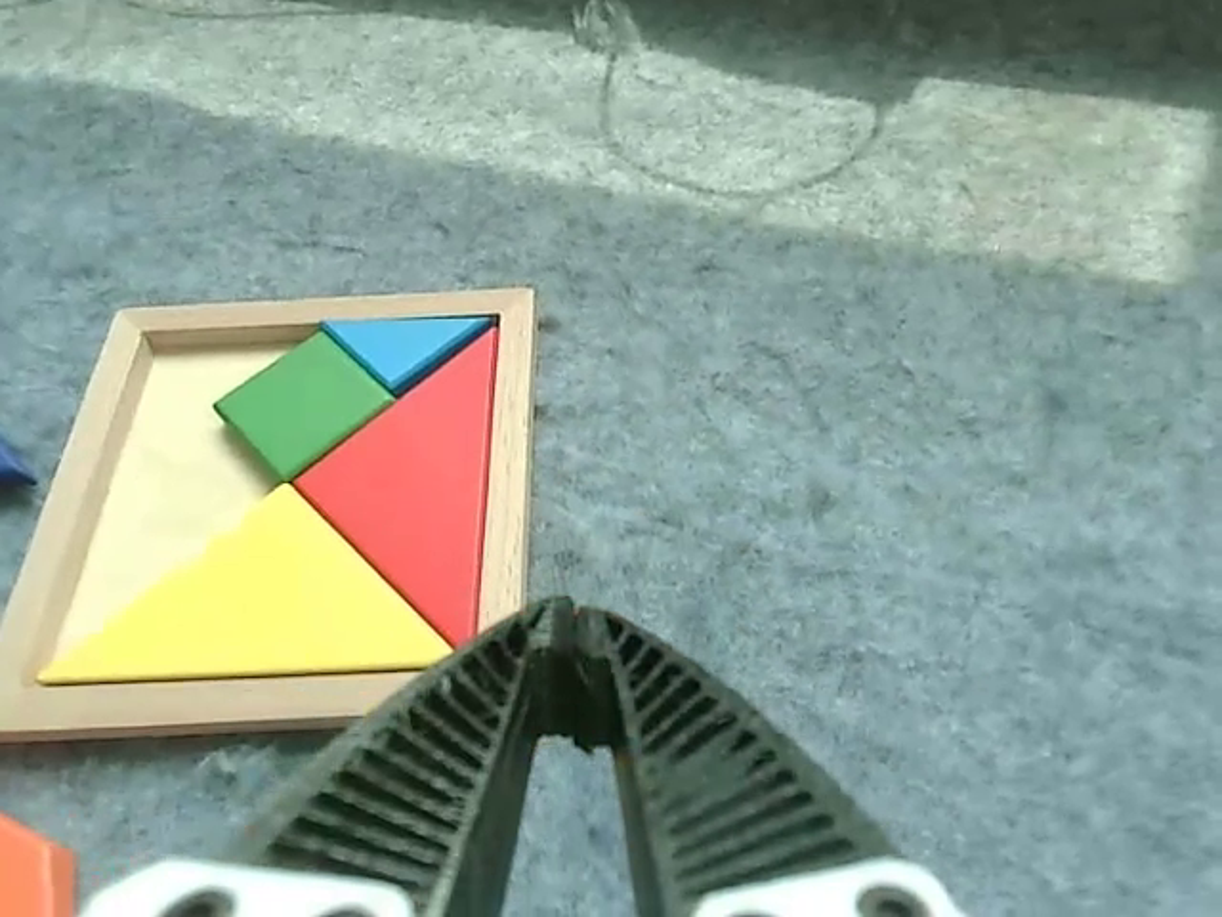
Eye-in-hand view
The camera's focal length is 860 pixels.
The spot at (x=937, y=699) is 0.00 m above the table.
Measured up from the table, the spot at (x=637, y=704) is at 0.09 m.
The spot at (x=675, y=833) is 0.10 m above the table.
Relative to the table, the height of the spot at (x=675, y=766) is 0.09 m.
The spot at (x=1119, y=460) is 0.00 m above the table.
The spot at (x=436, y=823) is 0.10 m above the table.
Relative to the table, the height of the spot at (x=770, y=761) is 0.09 m.
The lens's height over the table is 0.19 m.
